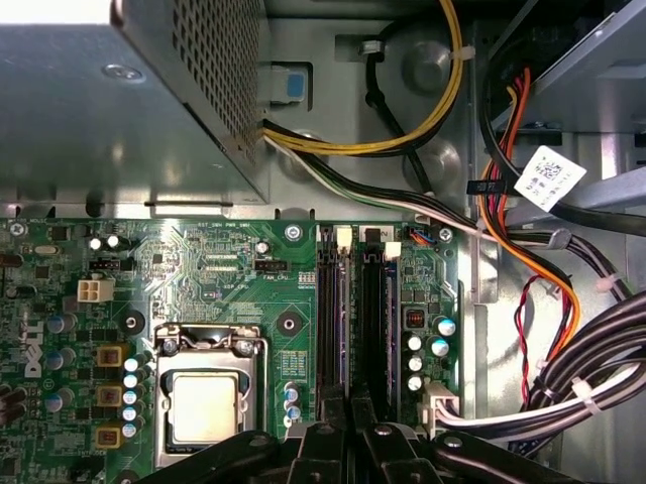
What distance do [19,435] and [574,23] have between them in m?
0.284

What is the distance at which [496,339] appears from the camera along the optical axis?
0.654 feet

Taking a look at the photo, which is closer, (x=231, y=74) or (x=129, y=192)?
(x=231, y=74)

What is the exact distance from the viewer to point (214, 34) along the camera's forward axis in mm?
99

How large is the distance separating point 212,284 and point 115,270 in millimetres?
46

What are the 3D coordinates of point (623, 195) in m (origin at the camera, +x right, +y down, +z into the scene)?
(0.080, -0.014, 0.105)

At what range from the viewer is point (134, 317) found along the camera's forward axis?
18.8 cm

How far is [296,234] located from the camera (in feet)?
0.628

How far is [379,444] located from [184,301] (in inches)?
4.74

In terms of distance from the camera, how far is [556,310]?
0.204m

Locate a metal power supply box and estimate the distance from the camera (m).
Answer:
[101, 100], 0.075 m

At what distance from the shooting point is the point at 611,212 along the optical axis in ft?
0.381

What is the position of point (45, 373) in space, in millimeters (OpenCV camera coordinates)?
(-130, 60, 187)

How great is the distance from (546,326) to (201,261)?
0.176 metres

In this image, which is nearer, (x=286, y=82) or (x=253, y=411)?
(x=253, y=411)

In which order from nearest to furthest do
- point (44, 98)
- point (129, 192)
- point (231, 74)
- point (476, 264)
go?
1. point (44, 98)
2. point (231, 74)
3. point (129, 192)
4. point (476, 264)

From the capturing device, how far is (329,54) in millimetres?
207

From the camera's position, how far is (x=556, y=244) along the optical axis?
16.2cm

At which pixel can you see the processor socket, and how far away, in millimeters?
(206,403), 181 millimeters
